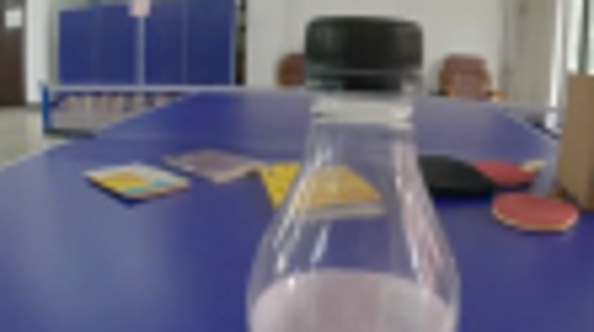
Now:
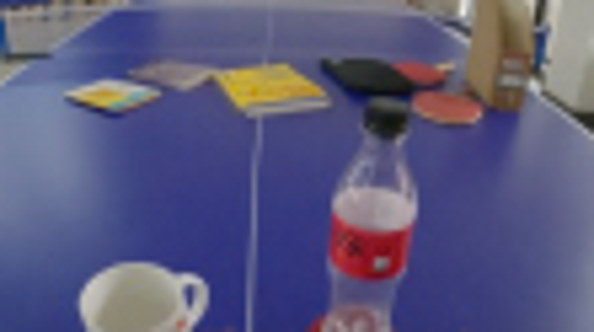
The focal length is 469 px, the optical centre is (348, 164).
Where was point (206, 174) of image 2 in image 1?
[204, 282]
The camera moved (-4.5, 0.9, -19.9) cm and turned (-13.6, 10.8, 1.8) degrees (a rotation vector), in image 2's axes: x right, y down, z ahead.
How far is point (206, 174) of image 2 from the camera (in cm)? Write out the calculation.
In image 1: (204, 282)
Lens distortion: too large to triangulate
Depth by eye ~ 69.9 cm
